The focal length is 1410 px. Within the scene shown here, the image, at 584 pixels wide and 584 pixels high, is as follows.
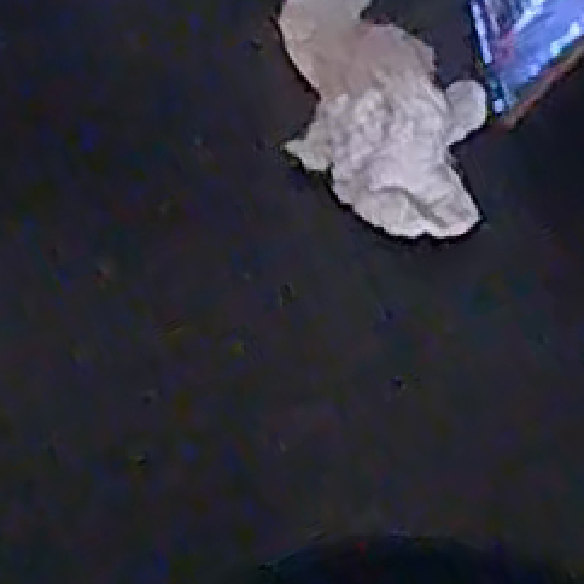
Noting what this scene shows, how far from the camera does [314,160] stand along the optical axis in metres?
0.593

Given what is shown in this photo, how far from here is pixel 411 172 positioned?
57.6cm

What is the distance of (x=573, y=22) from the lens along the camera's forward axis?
0.567 meters

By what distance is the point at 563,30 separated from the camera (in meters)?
0.571

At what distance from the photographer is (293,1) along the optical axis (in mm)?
642
